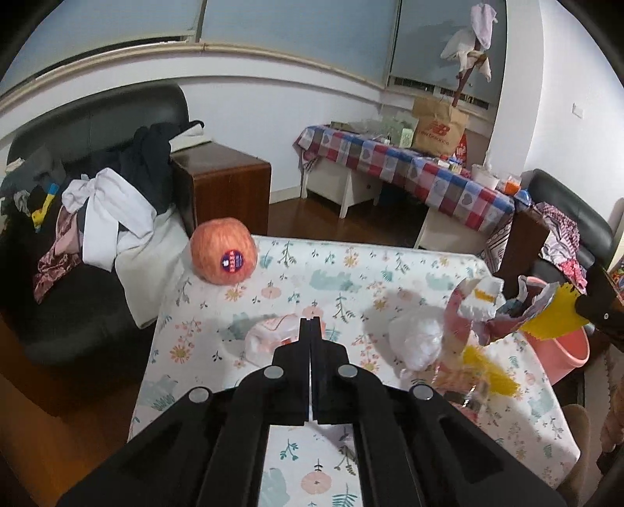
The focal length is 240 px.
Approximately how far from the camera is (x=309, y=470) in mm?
137

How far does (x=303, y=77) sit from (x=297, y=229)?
93.4 cm

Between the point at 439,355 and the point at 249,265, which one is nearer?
the point at 439,355

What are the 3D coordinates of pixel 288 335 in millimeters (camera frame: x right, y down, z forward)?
(-19, 59, 194)

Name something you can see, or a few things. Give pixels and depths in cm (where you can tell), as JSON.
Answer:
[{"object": "crumpled clear wrapper", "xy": [269, 339]}, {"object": "white plastic ball", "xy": [417, 339], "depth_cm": 20.2}, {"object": "stickered apple", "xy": [223, 256], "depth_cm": 24.4}]

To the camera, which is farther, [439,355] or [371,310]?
[371,310]

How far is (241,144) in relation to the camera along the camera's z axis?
118.4 cm

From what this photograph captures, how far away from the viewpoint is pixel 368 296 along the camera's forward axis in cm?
30.0

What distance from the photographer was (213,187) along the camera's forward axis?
42.2 cm

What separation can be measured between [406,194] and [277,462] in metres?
1.91

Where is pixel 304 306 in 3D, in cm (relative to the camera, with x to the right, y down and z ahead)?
(-0.6, 4.7, 27.5)

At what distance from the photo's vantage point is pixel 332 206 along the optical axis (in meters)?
1.65

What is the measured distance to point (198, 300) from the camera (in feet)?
0.83

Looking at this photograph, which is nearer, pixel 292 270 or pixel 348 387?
pixel 348 387

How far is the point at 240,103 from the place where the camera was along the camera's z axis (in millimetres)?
1013

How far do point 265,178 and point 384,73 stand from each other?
1.88 meters

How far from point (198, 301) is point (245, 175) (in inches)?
11.99

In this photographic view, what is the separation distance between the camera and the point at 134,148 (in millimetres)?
486
